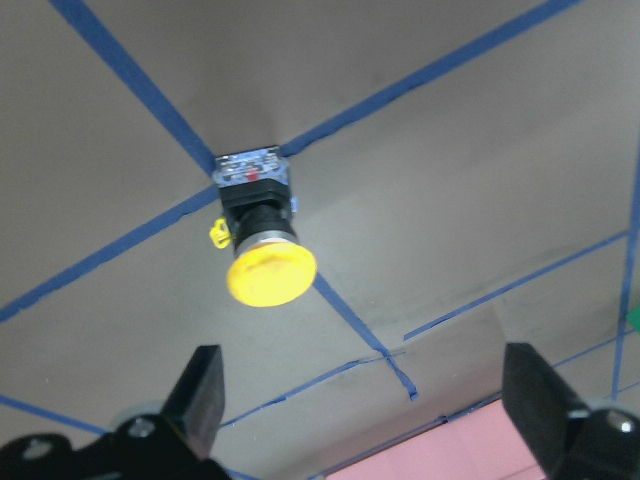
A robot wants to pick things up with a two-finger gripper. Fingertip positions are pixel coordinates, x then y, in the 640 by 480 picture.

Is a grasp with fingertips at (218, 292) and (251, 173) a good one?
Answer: Yes

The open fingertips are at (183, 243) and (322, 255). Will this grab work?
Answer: Yes

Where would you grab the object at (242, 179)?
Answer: [[199, 254], [318, 218]]

